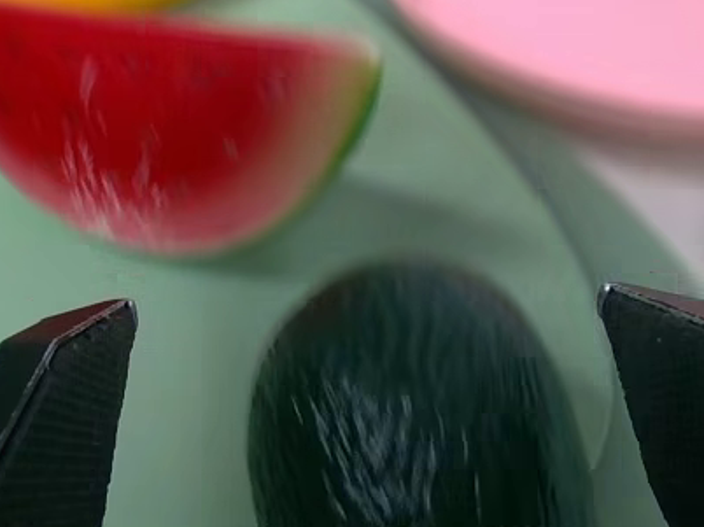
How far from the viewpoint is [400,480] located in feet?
0.313

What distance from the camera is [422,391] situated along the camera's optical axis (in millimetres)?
103

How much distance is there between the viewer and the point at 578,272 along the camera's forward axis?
178 mm

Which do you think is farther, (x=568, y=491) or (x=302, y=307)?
(x=302, y=307)

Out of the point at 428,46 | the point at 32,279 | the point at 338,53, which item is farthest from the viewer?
the point at 428,46

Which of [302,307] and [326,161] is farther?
[326,161]

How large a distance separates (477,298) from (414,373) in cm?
2.4

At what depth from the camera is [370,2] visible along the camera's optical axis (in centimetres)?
25.2

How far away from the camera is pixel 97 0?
227 mm

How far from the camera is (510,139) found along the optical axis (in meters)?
0.208

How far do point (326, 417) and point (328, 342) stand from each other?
0.044ft

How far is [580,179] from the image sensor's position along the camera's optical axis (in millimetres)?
198

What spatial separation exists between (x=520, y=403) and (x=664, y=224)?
10.5cm

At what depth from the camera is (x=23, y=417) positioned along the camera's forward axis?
64mm

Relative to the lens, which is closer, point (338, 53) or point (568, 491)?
point (568, 491)

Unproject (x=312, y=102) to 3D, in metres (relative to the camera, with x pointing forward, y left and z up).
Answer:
(0.148, 0.009, 0.034)

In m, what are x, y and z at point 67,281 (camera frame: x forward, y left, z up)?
(0.182, 0.077, -0.005)

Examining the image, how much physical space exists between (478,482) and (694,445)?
1.10 inches

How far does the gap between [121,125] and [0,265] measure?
59 millimetres

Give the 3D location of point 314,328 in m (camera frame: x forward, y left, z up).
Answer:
(0.117, 0.006, -0.011)

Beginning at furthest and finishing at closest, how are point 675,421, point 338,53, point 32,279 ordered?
point 32,279 → point 338,53 → point 675,421

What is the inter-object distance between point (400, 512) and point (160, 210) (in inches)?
4.16

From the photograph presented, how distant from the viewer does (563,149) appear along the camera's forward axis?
205 mm
